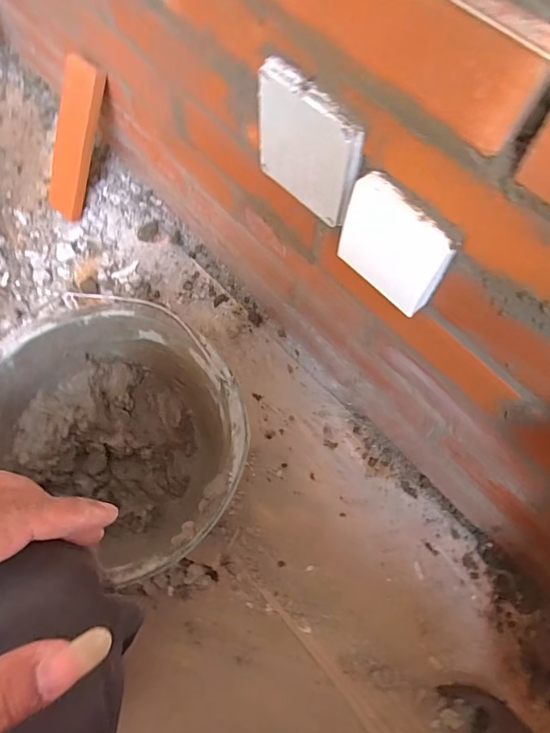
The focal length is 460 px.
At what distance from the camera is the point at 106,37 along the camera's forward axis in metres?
0.57

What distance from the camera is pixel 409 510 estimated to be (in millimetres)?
591

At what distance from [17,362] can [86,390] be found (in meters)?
0.08

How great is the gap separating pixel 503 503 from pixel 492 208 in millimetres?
349

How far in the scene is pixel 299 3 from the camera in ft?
1.01

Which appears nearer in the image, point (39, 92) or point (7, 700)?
point (7, 700)

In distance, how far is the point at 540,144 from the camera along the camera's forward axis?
0.24 metres

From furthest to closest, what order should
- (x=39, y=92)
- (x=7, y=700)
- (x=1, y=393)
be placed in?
(x=39, y=92) > (x=1, y=393) > (x=7, y=700)

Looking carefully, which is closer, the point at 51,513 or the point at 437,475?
the point at 51,513

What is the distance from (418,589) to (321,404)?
0.26 metres

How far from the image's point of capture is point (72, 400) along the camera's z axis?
525mm

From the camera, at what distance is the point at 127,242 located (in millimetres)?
748

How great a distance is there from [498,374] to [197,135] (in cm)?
41.7

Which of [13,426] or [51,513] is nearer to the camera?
[51,513]

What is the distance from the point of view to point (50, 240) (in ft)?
2.44

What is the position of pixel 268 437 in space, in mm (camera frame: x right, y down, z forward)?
(-9, 98, 625)

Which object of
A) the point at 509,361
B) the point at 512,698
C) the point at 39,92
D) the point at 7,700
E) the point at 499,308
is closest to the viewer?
the point at 7,700

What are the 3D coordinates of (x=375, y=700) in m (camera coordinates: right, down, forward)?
(0.111, 0.369, 0.503)

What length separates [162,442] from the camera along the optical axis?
0.56m

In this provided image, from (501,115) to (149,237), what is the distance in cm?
61.1

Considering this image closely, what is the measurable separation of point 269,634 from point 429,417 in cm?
31.4

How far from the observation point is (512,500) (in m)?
0.48

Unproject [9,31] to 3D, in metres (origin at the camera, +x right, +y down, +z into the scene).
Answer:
(-0.528, -0.665, 0.905)
